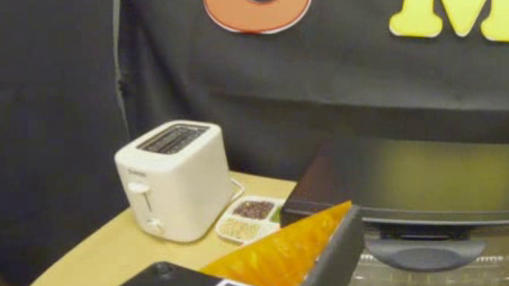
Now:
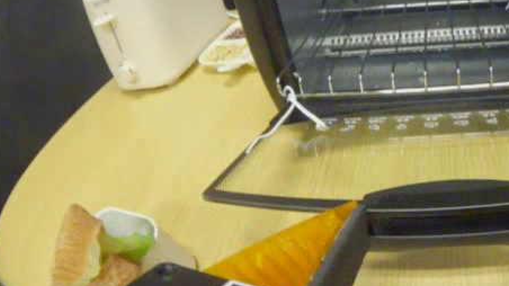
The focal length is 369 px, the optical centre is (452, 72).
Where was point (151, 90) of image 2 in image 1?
[173, 242]
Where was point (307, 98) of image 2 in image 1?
out of view
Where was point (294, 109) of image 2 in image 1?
out of view
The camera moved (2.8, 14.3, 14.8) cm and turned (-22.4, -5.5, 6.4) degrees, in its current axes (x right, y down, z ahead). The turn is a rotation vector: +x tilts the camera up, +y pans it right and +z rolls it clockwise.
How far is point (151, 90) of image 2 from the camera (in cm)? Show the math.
In image 1: (173, 242)
Lens distortion: too large to triangulate
Depth ≈ 37.0 cm
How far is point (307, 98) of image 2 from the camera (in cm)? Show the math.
In image 1: out of view, so can't triangulate
Depth ≈ 27.4 cm
